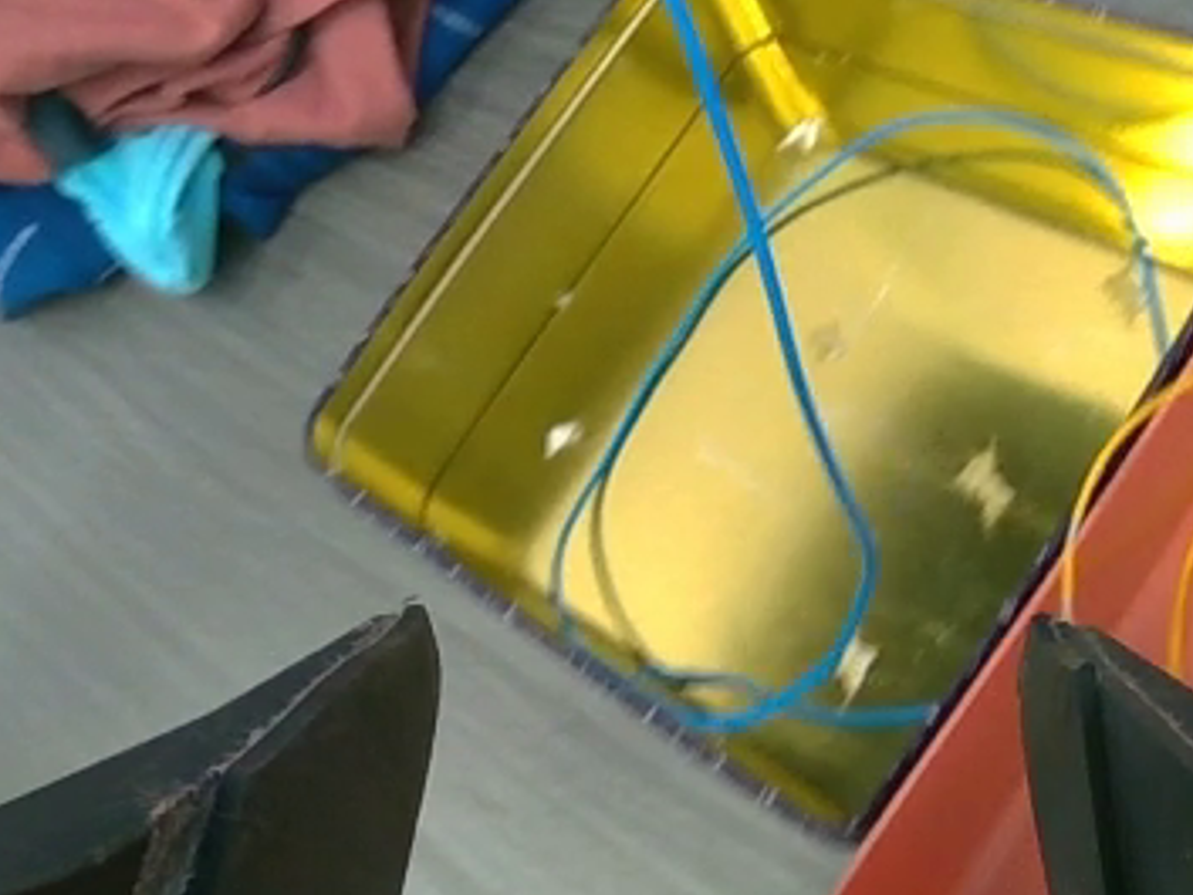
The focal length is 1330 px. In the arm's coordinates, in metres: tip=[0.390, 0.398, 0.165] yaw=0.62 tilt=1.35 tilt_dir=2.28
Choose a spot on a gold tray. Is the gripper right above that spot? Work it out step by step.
Gold tray: pixel (968, 315)
Spot straight below the gripper: (938, 836)
Gap right in the image ≈ 0.006 m
Gap up in the image ≈ 0.129 m
Image right, in the arm's axes = (cos(yaw), sin(yaw)) = (cos(0.62), sin(0.62)) = (0.814, 0.581)
Image up, in the arm's axes = (-sin(yaw), cos(yaw)) = (-0.581, 0.814)
Move = gap right · image right + gap up · image up = 0.006 · (0.814, 0.581) + 0.129 · (-0.581, 0.814) = (-0.070, 0.108) m
Goal = tip + move = (0.390, 0.398) + (-0.070, 0.108) = (0.320, 0.506) m
Length of the move = √((-0.070)² + 0.108²) = 0.129 m
Lined up (within 0.02 m)? 0.129 ≥ 0.02, so no
